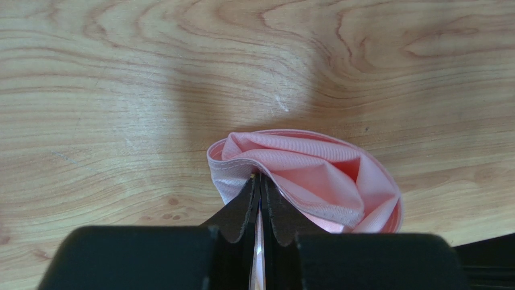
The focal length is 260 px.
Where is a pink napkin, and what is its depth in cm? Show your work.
Pixel: (330, 177)
Opposite edges: (207, 150), (401, 203)
Apparent span = √((401 - 207)² + (203 - 150)²) = 201 px
Real span ≈ 10.7 cm
Distance from the camera = focal length · real span / apparent span = 260 · 10.7 / 201 = 13.8 cm
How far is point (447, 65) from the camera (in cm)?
15.5
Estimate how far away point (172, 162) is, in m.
0.141
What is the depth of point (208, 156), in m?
0.140
